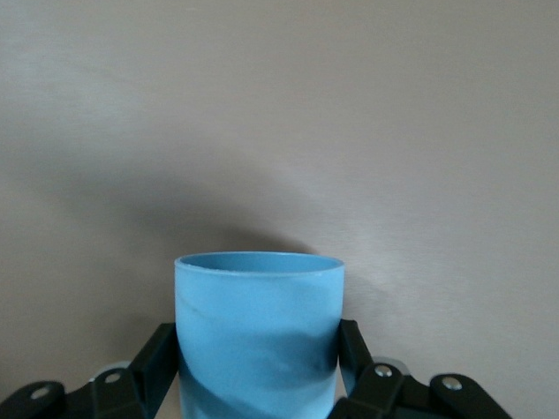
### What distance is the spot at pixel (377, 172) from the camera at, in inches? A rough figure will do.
8 inches

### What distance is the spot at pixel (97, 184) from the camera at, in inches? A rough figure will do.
8 inches

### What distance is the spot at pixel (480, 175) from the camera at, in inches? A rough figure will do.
8 inches

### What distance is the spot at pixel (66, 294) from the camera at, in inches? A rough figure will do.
8 inches

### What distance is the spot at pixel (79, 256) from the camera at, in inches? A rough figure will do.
8 inches

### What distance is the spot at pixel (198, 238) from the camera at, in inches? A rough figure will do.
8 inches

